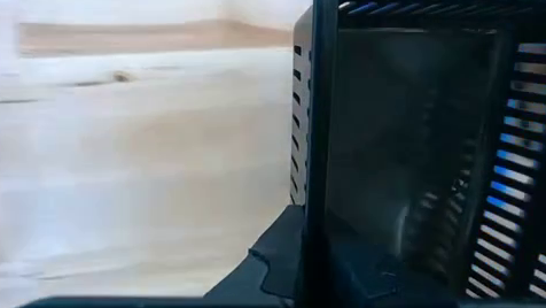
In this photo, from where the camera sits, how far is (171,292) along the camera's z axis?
26.4cm

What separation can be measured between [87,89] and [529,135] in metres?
0.272

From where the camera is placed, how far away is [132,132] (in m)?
0.266

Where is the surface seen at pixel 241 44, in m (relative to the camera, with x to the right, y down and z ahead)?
(-0.024, -0.083, 0.284)

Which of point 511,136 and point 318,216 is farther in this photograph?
point 511,136

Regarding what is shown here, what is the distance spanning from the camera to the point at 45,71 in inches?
10.22

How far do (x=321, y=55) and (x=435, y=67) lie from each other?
122 mm

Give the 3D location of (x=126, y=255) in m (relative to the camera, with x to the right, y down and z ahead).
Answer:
(-0.103, 0.072, 0.261)

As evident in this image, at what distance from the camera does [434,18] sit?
0.162 meters

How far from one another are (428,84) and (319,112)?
0.397 ft

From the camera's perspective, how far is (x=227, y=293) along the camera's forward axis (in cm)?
5.8

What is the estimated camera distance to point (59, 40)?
0.263 meters

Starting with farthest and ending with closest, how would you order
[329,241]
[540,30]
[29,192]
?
[29,192] > [540,30] > [329,241]

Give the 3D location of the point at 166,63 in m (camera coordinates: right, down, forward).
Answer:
(-0.077, -0.066, 0.273)

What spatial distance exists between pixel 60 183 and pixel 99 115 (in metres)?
0.053

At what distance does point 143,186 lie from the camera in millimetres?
265

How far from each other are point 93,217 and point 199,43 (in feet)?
0.479

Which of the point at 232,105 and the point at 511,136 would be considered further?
the point at 232,105

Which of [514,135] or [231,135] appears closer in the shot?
[514,135]

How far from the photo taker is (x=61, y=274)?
0.255 metres

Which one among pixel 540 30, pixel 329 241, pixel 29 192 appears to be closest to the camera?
pixel 329 241

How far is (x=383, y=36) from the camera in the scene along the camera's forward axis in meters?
0.171

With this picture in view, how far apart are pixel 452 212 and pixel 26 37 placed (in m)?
0.297
